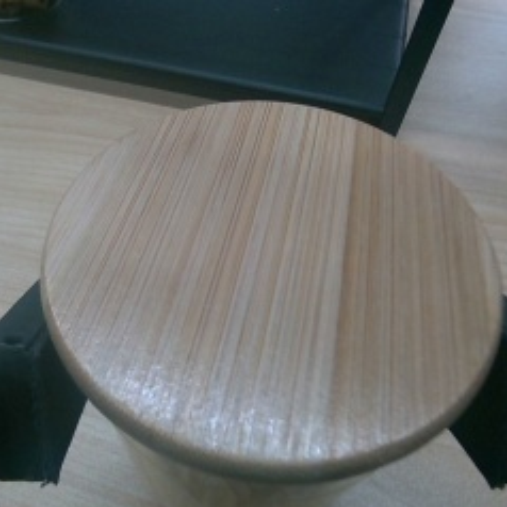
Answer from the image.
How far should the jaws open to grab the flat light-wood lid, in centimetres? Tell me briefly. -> 6.9 centimeters, roughly.
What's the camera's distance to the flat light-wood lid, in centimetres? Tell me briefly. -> Estimated at 7.0 centimeters.
